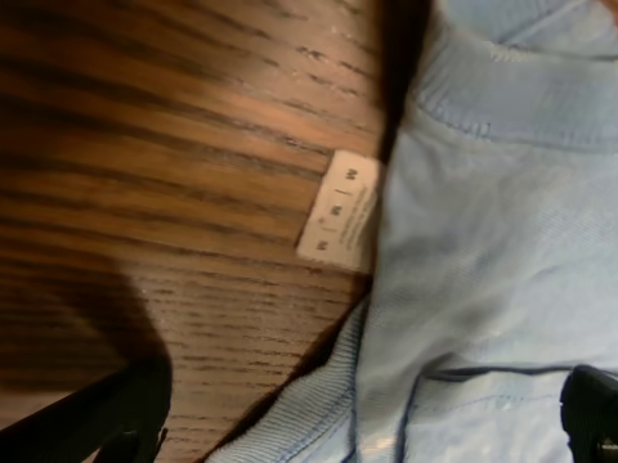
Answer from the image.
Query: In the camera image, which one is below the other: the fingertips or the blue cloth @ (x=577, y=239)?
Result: the fingertips
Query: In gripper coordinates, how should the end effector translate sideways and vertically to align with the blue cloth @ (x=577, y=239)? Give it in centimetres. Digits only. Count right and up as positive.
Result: (5.5, 2.3)
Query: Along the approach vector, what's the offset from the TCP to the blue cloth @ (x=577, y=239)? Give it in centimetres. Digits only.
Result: 2.6
